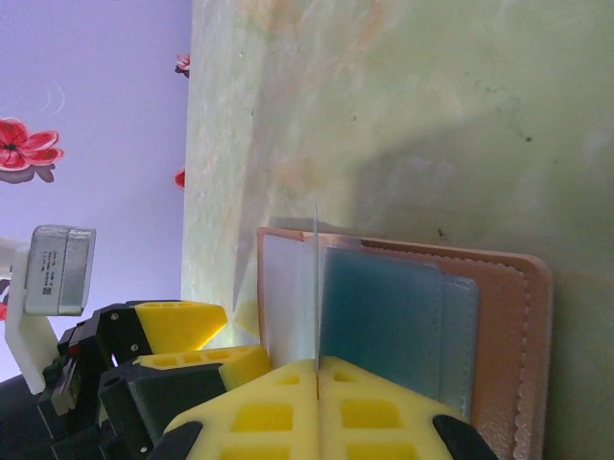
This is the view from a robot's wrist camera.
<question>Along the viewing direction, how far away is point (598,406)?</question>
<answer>64 mm or so.</answer>
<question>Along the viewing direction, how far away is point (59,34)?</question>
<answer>508 mm or so.</answer>
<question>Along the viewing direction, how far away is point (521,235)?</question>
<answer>77 mm or so.</answer>
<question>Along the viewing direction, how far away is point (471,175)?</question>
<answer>89 mm or so.</answer>
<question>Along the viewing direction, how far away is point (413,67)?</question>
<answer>108 mm or so.</answer>
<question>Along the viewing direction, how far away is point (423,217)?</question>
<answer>103 mm or so.</answer>
